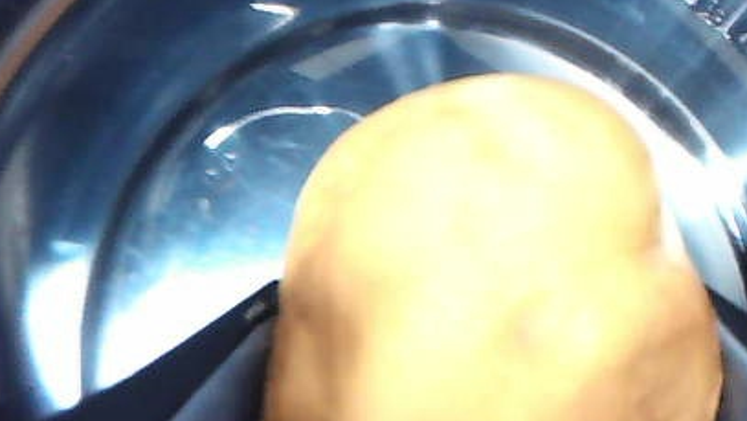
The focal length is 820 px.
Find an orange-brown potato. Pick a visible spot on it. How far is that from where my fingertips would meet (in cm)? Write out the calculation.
Where the fingertips would meet: at (483, 300), depth ≈ 13.4 cm
Orange-brown potato: at (479, 254), depth ≈ 9.0 cm
Ahead = object depth - fingertip depth = 9.0 - 13.4 = -4.4 cm
Right of the fingertips ≈ 0.0 cm
Down from the fingertips ≈ -1.3 cm
Total distance = sqrt(ahead^2 + right^2 + down^2) = sqrt((-4.4)^2 + 0.0^2 + (-1.3)^2) = 4.6 cm
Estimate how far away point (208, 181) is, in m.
0.161
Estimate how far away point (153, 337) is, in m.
0.163
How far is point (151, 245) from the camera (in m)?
0.160
